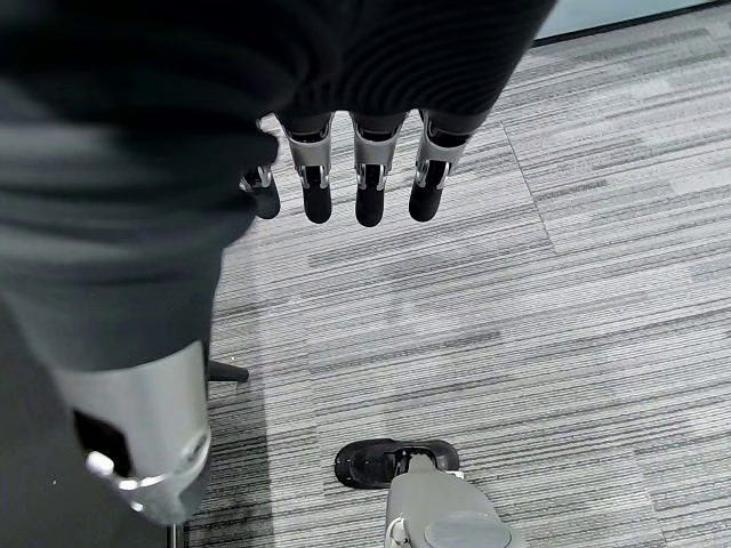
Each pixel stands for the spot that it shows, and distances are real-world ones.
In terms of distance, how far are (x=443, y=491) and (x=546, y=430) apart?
0.917ft

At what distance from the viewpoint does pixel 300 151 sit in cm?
14.6

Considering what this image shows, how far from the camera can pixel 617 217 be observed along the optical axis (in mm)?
606

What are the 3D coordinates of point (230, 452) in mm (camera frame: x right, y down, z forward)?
(-192, 263, 598)

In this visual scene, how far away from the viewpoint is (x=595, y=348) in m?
0.552

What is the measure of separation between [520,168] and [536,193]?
0.059 meters

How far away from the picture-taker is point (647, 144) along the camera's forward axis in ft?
2.084

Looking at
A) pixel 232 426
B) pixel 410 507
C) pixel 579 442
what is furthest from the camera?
pixel 232 426

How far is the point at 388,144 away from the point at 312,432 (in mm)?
525

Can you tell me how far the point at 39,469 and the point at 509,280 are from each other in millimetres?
617

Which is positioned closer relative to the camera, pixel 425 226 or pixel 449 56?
pixel 449 56

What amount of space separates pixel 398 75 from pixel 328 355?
0.561 meters

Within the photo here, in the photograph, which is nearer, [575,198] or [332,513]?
[332,513]

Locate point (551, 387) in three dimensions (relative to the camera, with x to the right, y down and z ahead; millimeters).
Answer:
(309, 142, 546)

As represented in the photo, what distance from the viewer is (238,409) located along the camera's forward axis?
2.025ft

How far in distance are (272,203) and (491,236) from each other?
0.554 metres

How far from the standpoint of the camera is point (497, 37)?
0.224 feet

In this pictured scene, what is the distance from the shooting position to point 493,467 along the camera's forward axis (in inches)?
20.76

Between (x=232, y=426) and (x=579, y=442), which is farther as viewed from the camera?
(x=232, y=426)

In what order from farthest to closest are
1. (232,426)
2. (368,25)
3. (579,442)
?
(232,426) → (579,442) → (368,25)

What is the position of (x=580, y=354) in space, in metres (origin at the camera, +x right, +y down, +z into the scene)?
(0.359, 0.094, 0.553)

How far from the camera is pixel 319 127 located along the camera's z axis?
0.133 meters

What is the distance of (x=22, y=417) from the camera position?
231mm
